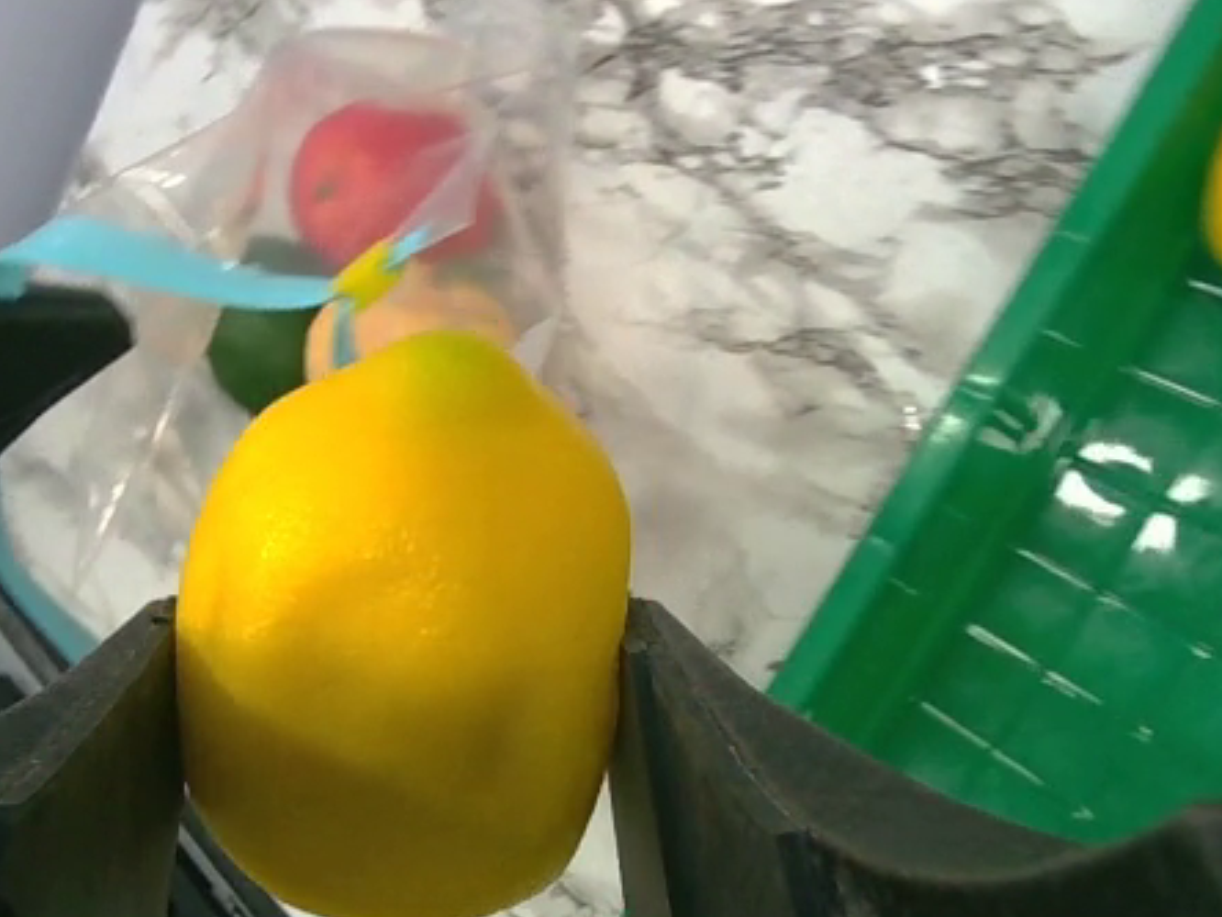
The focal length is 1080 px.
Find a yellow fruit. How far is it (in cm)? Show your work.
Location: (403, 582)
Endpoints: (177, 606), (618, 648)
Apparent size = √((618 - 177)² + (648 - 606)²) = 443 px
True size ≈ 5.2 cm
Distance = focal length × true size / apparent size = 1080 × 5.2 / 443 = 12.7 cm
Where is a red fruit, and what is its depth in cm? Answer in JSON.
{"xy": [372, 158], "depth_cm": 40.8}
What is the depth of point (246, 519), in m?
0.121
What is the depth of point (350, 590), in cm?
11.6
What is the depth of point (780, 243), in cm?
36.7
